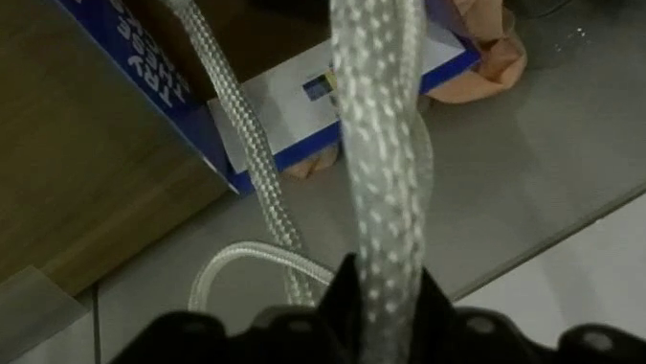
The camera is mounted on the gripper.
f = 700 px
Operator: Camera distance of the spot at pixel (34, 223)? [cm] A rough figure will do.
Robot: roughly 68 cm
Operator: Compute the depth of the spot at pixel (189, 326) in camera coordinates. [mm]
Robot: roughly 122 mm
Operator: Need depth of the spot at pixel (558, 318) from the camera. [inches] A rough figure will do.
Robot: roughly 19 in
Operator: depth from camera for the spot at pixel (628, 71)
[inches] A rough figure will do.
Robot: roughly 23 in
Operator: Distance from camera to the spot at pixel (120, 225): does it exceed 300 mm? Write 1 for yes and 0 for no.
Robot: 1
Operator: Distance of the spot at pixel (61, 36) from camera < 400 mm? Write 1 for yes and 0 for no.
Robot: 0
